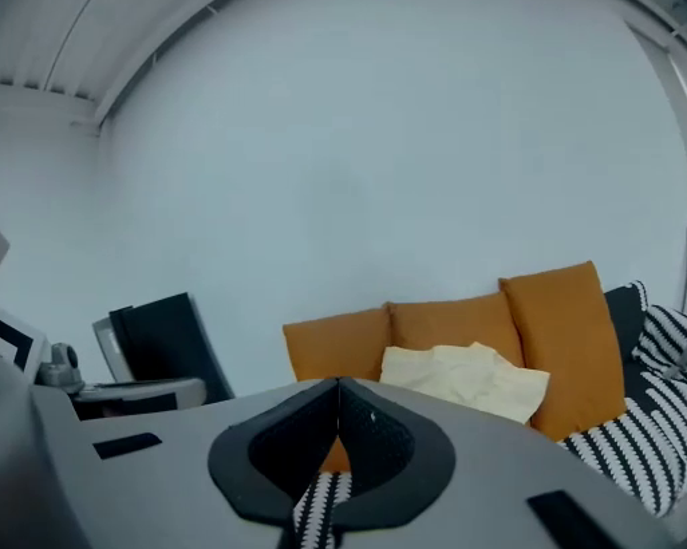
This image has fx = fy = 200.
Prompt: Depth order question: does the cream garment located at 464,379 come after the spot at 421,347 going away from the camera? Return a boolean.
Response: False

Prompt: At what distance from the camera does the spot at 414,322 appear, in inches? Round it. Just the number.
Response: 22

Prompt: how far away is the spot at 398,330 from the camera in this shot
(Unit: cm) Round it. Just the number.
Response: 57

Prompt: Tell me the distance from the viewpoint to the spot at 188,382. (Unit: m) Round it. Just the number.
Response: 0.14

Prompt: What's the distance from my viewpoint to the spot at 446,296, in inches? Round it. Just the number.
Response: 25

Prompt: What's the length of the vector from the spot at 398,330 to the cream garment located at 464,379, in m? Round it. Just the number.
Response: 0.23

